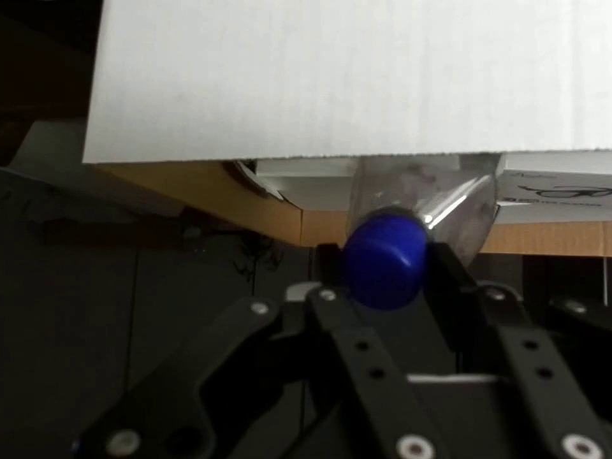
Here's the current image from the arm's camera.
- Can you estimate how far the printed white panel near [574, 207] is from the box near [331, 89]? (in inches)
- I get 11.3 in.
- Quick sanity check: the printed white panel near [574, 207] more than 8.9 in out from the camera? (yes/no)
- Yes.
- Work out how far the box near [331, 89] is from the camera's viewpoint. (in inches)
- It's 6.5 in away.
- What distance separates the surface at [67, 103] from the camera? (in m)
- It's roughly 1.613 m from the lens.
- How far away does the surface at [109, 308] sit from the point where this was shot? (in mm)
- Approximately 4370 mm.
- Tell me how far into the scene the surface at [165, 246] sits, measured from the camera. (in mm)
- Roughly 4013 mm from the viewpoint.
